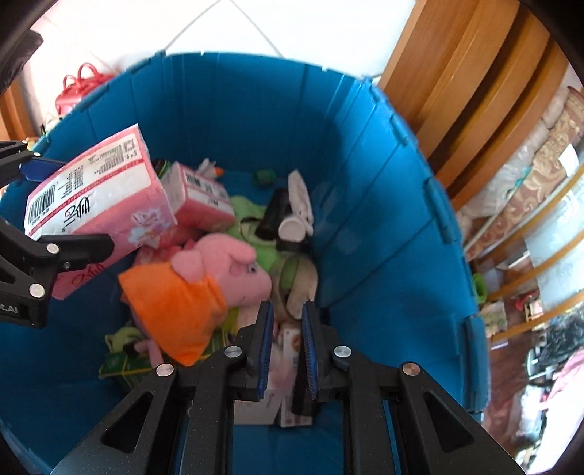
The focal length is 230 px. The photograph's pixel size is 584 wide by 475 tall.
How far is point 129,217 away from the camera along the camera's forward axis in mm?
104

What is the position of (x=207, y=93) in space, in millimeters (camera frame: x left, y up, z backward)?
(157, 304, -344)

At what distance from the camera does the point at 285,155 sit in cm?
47.0

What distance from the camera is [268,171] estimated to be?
487mm

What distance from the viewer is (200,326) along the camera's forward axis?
0.227m

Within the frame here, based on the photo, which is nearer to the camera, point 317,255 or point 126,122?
point 126,122

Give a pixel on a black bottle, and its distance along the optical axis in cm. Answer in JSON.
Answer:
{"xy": [272, 216], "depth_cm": 42.1}

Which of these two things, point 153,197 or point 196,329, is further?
point 196,329

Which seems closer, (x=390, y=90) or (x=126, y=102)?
(x=126, y=102)

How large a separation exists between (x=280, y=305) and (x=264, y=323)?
214 millimetres

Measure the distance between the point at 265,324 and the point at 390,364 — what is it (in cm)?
12.8

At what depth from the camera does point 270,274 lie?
33.1 centimetres

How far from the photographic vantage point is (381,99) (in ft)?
0.788

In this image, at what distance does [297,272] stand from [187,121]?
0.387 meters

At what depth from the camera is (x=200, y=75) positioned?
1.013ft

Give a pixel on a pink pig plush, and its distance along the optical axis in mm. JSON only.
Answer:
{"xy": [226, 263], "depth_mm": 266}

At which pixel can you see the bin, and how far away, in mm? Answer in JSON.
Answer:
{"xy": [255, 109], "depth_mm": 380}

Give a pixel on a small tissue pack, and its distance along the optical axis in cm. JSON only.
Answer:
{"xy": [197, 197], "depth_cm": 29.4}

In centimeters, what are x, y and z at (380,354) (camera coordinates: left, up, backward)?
(-8.3, -9.5, -17.4)

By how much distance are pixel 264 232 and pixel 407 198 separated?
0.834ft

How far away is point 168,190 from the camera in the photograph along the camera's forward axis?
0.291m
